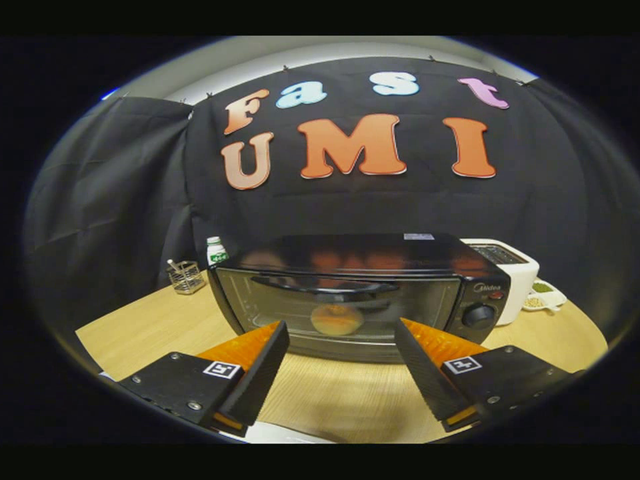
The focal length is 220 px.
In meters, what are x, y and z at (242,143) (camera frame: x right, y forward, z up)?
(-0.350, 0.833, 0.486)

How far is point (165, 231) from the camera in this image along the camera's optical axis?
88.5 cm

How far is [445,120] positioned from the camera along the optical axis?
1.808 ft

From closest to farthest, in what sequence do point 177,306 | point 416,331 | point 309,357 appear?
point 416,331
point 309,357
point 177,306

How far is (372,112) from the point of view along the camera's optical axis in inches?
24.94

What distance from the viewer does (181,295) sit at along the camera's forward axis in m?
0.550

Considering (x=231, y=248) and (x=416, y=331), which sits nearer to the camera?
(x=416, y=331)

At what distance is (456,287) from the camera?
0.534ft

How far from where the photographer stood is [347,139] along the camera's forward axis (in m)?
0.690

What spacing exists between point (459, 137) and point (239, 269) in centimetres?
78.4

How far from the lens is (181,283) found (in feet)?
1.767

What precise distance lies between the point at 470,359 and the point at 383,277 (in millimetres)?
123

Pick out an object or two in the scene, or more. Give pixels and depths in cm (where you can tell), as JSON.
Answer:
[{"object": "dark bar handle", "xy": [323, 285], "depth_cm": 20.1}, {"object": "black toaster oven", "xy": [367, 293], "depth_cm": 18.9}, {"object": "pale wooden worktop", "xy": [333, 400], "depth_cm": 18.4}, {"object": "white toaster", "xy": [522, 283], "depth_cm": 20.5}, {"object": "white bottle", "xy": [215, 251], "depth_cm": 52.3}, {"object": "small wire basket", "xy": [185, 277]}]

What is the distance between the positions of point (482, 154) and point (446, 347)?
30.62 inches

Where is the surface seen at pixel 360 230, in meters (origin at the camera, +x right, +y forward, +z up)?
(0.143, 0.765, 0.040)

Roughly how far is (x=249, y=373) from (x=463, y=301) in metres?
0.185

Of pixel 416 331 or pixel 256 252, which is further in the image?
pixel 256 252

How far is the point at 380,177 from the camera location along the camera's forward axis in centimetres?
69.2
